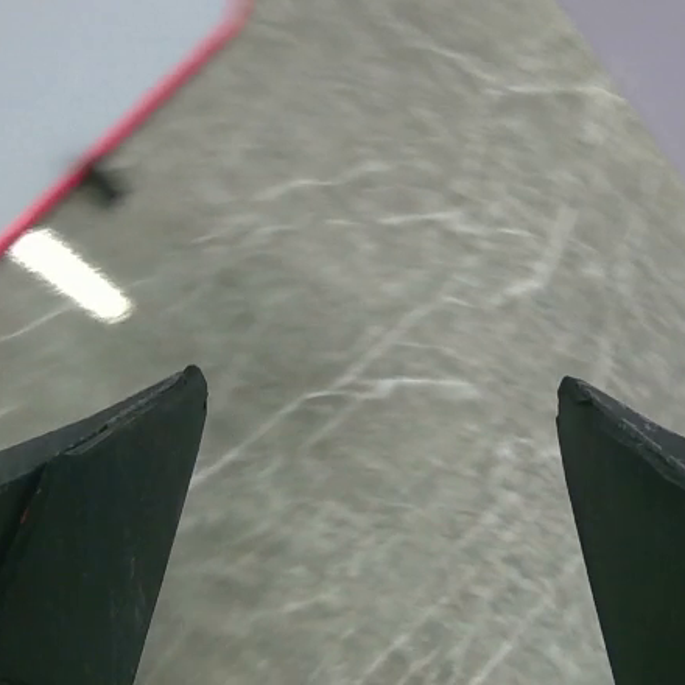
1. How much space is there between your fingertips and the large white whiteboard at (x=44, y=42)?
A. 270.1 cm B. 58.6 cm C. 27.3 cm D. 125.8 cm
C
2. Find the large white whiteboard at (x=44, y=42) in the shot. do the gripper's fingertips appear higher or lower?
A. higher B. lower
B
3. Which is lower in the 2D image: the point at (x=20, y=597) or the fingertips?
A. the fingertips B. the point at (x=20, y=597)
B
